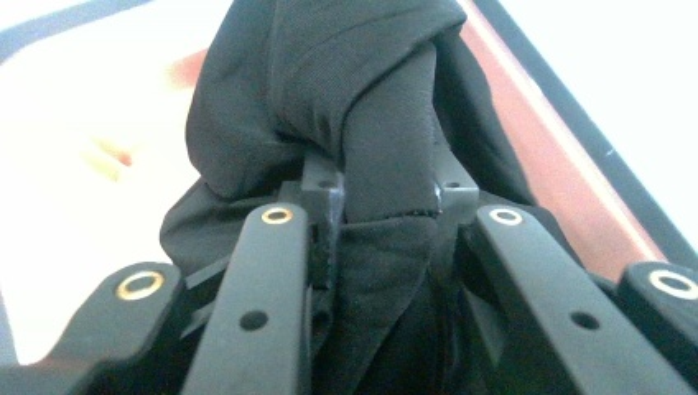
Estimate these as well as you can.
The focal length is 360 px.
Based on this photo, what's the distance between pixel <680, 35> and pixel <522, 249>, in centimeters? approx. 27.7 cm
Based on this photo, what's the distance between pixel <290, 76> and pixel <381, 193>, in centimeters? approx. 4.1 cm
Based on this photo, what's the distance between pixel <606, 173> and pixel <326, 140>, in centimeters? approx. 9.8 cm
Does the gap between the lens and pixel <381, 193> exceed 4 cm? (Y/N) Y
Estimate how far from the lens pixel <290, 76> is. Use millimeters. approx. 98 mm
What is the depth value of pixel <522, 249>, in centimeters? approx. 6.9 cm
